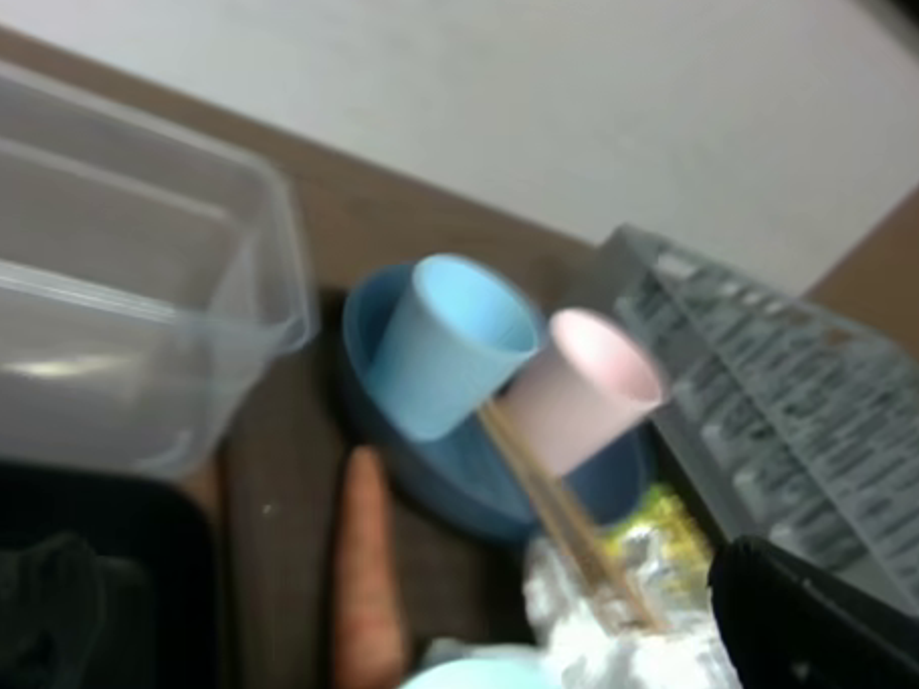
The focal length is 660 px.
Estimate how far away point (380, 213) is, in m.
0.575
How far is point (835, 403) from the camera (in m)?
0.706
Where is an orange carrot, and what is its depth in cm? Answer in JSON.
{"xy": [370, 649], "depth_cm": 23.6}
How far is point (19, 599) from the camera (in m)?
0.080
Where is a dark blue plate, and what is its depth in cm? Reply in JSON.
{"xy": [437, 485], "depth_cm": 30.5}
